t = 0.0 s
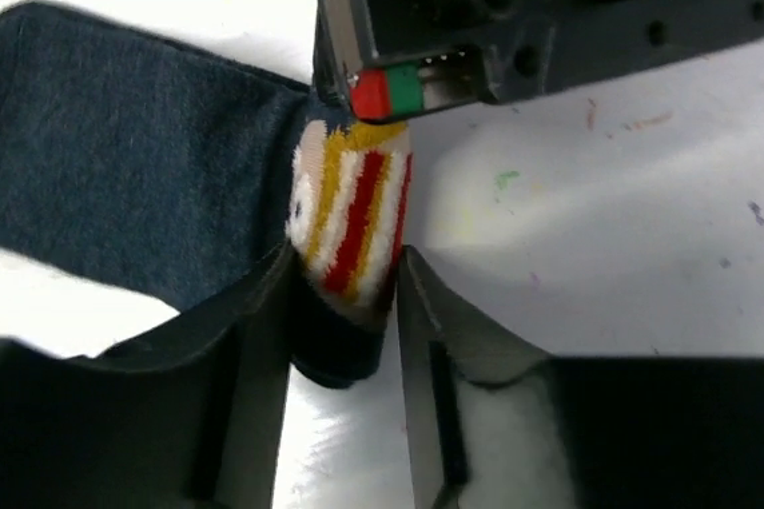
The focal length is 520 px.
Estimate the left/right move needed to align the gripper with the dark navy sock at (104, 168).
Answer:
left: 0.080 m
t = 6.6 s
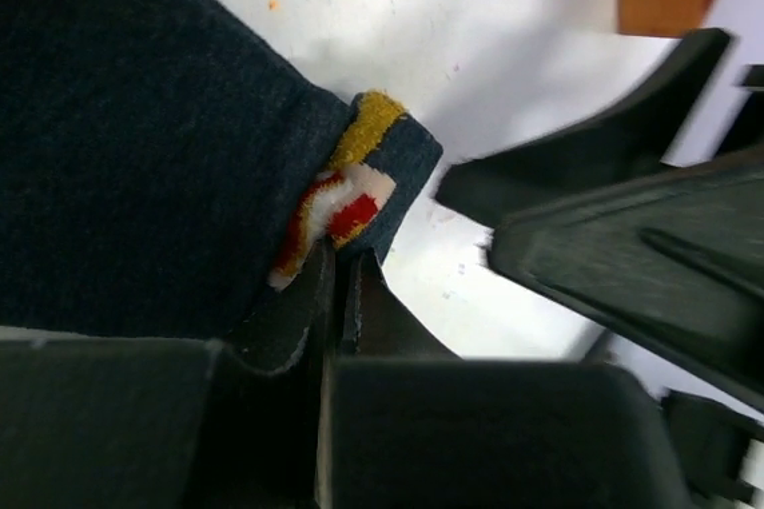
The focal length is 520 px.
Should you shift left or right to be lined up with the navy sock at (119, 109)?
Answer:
left
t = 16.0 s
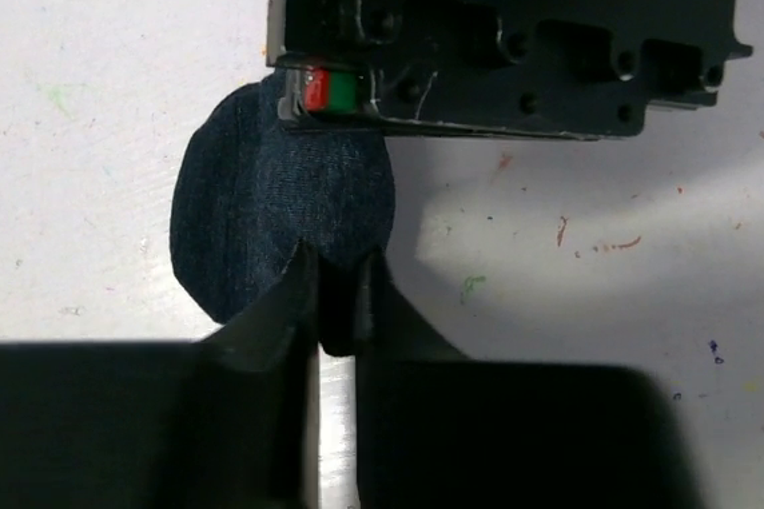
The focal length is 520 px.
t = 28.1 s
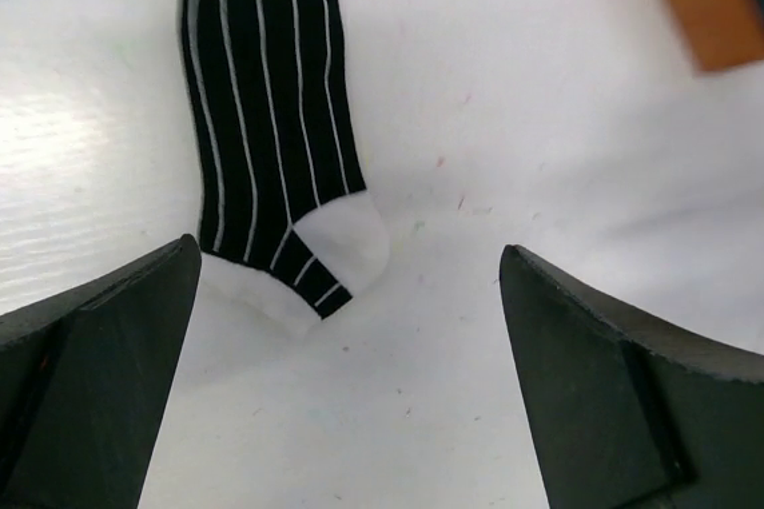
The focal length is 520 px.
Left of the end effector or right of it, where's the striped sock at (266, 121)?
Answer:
left
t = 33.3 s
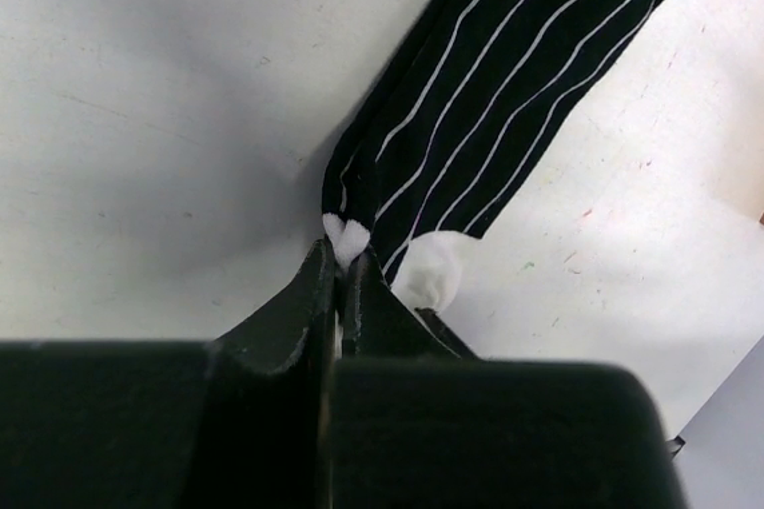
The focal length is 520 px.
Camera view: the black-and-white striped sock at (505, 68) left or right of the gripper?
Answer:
right
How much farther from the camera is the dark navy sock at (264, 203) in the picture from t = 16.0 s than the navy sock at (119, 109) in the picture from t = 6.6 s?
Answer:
0.042 m
